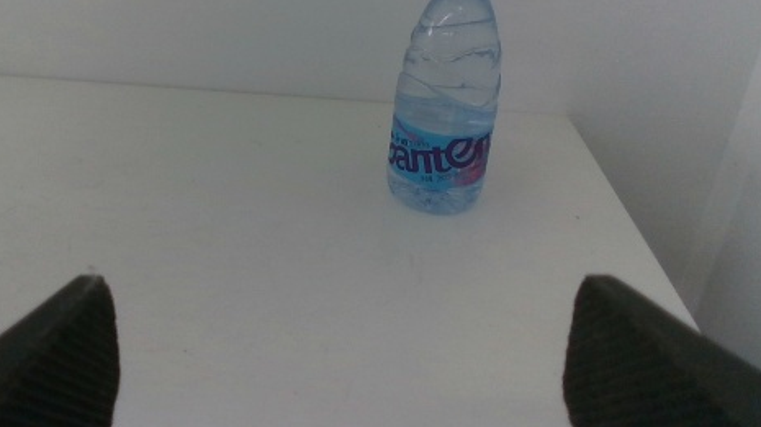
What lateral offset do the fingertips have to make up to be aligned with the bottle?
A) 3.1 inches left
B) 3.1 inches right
B)
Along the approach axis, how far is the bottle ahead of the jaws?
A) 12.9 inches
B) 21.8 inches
A)
